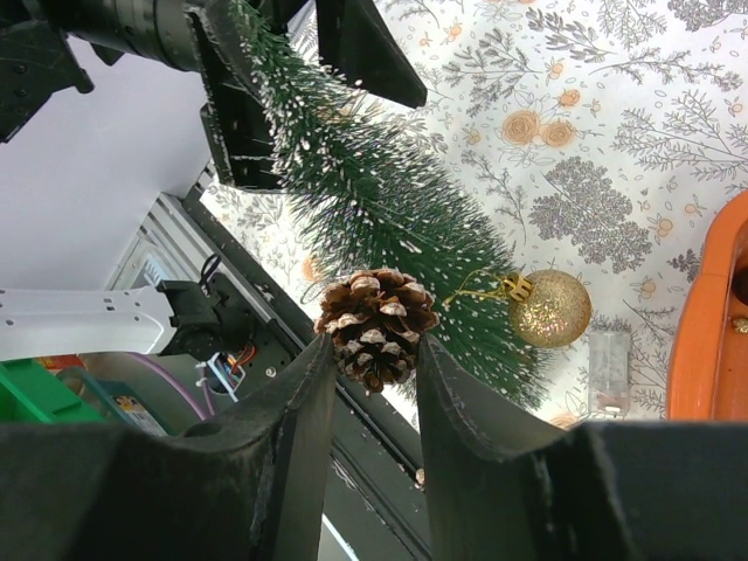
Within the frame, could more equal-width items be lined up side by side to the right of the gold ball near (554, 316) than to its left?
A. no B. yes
A
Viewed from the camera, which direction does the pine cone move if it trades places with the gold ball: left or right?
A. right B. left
A
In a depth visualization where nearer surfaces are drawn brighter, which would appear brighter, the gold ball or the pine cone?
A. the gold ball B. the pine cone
B
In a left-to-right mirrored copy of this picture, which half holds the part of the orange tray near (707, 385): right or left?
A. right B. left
B
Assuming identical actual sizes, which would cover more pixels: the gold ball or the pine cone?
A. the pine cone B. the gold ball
A
